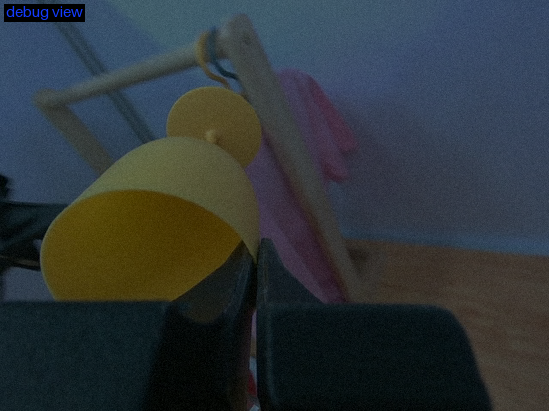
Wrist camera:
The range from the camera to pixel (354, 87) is 59.8 centimetres.
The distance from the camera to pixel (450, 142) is 58.6 centimetres.
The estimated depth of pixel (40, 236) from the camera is 37.5 centimetres.
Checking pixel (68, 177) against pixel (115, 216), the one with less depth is pixel (115, 216).
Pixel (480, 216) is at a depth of 65.7 centimetres.
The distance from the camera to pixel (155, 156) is 12.9 centimetres.
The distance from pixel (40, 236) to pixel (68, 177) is 48.4 centimetres.
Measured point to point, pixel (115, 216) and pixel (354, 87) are 53.7 centimetres apart.
